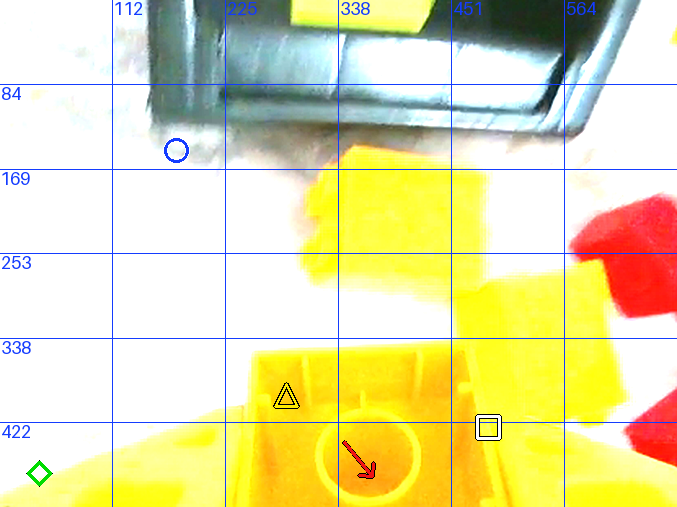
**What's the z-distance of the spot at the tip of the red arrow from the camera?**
In this image, the depth of the spot at the tip of the red arrow is roughly 0.091 metres.

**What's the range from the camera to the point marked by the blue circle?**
The estimated depth of the point marked by the blue circle from the camera is 0.180 metres.

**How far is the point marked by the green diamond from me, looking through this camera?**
The camera's distance to the point marked by the green diamond comes out to 0.159 metres.

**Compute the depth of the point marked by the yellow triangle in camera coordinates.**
The point marked by the yellow triangle has a depth from the camera of 0.089 metres.

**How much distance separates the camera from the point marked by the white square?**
From the look of it, the point marked by the white square is 0.080 metres from the camera.

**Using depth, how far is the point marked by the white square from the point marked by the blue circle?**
As the crow flies, the point marked by the white square to the point marked by the blue circle is 0.129 metres.

